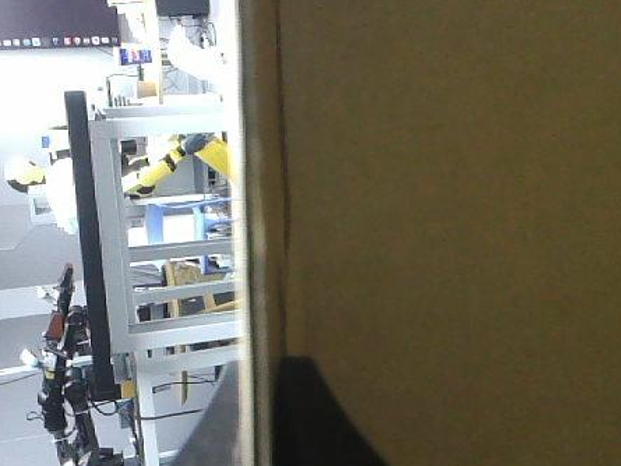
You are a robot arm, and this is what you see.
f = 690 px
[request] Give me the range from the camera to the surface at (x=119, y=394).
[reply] 166 cm
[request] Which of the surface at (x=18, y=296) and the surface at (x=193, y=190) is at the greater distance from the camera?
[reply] The surface at (x=18, y=296)
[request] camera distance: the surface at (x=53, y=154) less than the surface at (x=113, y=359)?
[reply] No
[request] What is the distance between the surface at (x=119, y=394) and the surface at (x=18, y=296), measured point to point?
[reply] 410 cm
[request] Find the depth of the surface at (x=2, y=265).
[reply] 534 cm
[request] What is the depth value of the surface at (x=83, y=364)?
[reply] 187 cm
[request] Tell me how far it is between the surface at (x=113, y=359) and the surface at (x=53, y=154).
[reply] 116 cm
